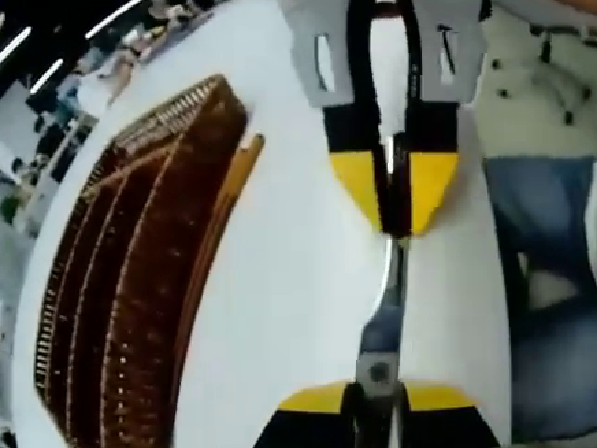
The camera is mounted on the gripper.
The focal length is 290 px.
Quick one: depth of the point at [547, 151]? 32.0 in
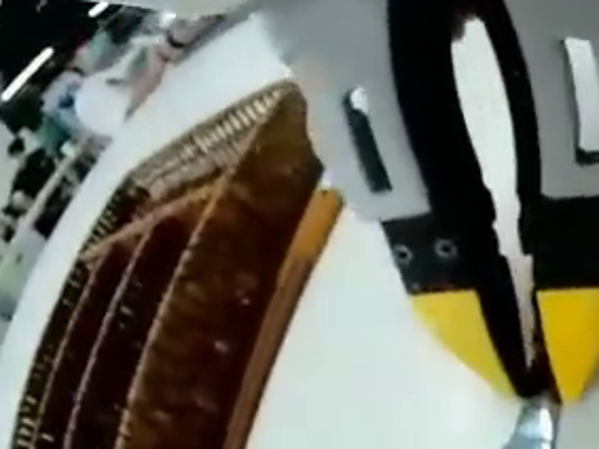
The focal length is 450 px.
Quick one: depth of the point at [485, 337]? 4.1 in
